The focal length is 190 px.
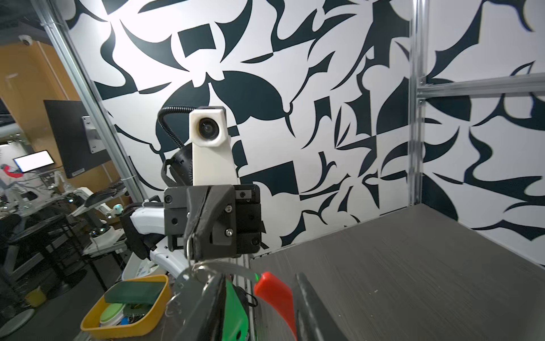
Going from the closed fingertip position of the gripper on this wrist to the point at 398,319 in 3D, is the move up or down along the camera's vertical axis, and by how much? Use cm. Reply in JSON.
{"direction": "down", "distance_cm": 26.7}

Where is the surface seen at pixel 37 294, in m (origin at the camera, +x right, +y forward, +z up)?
(-2.339, 2.004, -1.202)

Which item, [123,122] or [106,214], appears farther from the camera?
[106,214]

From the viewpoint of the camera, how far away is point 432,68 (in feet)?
2.019

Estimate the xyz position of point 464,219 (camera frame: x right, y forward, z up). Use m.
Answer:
(0.682, 0.635, -0.146)

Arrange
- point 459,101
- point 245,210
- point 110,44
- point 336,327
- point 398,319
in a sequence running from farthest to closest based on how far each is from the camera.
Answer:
1. point 459,101
2. point 110,44
3. point 398,319
4. point 245,210
5. point 336,327

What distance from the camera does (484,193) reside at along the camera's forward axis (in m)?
0.564

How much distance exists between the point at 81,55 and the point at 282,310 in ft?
2.489

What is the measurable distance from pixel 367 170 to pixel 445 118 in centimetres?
27.2

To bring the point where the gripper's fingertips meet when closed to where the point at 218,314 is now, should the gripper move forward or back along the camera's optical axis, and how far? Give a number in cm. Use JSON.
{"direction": "back", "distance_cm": 2.7}

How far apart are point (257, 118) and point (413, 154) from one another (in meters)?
0.624

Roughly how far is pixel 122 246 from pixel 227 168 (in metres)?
1.179

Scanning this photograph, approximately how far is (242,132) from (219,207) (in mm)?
518

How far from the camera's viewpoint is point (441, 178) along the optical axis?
68.2 centimetres

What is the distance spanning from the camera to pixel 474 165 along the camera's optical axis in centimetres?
57.1

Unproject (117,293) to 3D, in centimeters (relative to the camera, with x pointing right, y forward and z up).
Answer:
(-47.7, 64.2, -38.0)

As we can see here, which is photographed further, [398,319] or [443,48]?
[443,48]

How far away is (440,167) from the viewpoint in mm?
674

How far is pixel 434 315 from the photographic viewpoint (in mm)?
430

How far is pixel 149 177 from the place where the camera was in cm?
65.5

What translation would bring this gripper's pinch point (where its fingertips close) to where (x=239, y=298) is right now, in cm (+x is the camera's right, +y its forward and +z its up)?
(-4.8, 36.5, -23.3)

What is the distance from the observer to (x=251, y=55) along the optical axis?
23.10 inches

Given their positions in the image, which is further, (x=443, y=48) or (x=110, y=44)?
(x=443, y=48)

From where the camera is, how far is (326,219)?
2.632 ft

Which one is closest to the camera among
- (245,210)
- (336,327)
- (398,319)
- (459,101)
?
(336,327)

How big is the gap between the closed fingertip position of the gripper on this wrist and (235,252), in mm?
92

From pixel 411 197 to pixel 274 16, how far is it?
2.709ft
